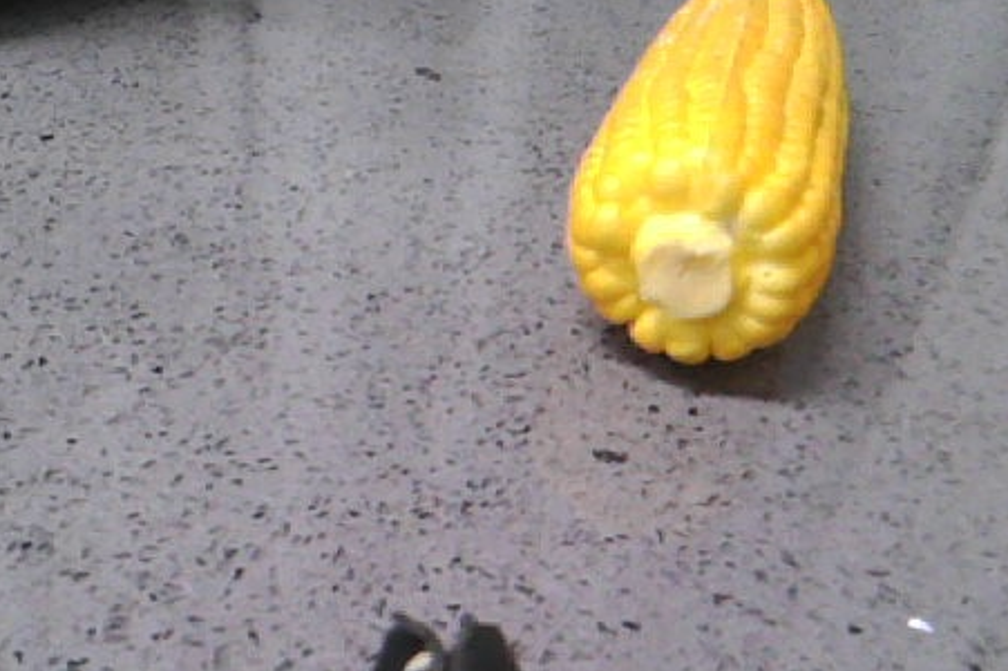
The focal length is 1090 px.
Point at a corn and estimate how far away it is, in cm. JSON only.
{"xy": [720, 155], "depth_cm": 19.2}
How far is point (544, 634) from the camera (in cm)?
16.4
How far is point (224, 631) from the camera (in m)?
0.159
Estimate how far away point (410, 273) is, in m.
0.237
